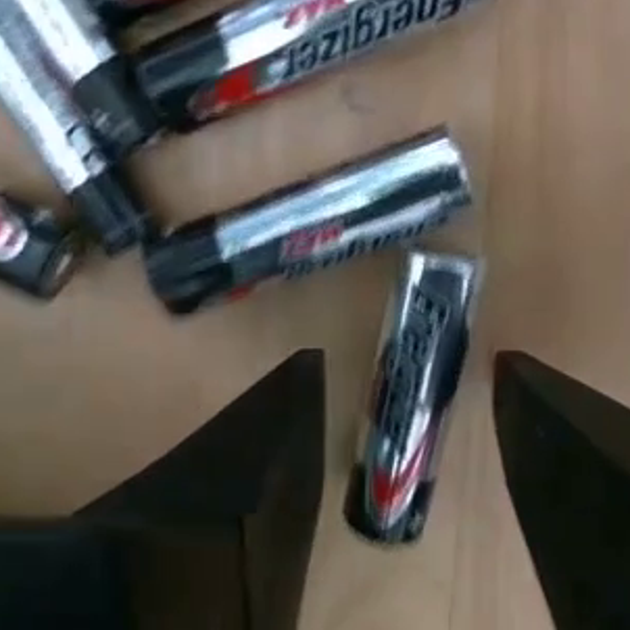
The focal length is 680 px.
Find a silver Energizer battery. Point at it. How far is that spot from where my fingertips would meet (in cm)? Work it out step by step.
Where the fingertips would meet: at (425, 380), depth ≈ 11.0 cm
Silver Energizer battery: at (428, 318), depth ≈ 10.0 cm
Ahead = object depth − fingertip depth = 10.0 − 11.0 = -1.0 cm
Right of the fingertips ≈ 0.0 cm
Down from the fingertips ≈ -1.1 cm
Total distance = √(ahead² + right² + down²) = √((-1.0)² + 0.0² + (-1.1)²) = 1.5 cm
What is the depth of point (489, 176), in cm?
10.4
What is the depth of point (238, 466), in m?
0.065
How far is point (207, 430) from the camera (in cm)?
7.4
